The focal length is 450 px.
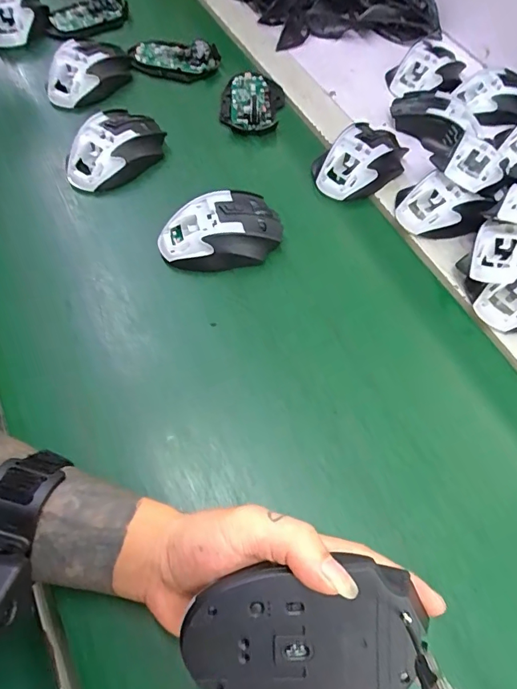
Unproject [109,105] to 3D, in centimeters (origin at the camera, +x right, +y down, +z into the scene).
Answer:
(-16.7, -26.7, 50.0)

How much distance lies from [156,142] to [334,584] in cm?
45.4

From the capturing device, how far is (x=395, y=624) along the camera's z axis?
0.691 ft

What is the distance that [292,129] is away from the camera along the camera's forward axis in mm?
525

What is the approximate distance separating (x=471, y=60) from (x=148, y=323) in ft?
1.922

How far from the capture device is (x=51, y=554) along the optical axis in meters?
0.251

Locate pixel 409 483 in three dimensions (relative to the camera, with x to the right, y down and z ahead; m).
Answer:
(0.116, 0.107, 0.344)

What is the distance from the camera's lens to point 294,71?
0.600 m

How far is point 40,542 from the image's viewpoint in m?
0.250

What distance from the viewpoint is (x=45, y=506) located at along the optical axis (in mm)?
251

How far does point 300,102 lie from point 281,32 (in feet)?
0.475

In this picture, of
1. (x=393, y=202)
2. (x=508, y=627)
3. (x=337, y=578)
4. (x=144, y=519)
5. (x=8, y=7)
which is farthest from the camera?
(x=8, y=7)

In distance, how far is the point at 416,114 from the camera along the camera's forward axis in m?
0.529

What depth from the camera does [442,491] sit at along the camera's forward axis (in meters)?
0.341

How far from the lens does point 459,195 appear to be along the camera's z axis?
44.5 cm

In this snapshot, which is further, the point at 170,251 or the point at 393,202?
the point at 393,202

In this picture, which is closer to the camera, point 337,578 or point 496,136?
point 337,578

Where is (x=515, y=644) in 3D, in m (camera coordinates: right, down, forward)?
(0.168, 0.197, 0.294)

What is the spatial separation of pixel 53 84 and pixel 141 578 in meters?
0.537

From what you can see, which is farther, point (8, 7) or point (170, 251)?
point (8, 7)

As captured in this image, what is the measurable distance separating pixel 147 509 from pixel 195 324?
0.180 metres

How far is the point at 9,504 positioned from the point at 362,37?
2.366 ft

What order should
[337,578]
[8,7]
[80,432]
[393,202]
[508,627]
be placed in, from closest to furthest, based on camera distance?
[337,578] < [508,627] < [80,432] < [393,202] < [8,7]
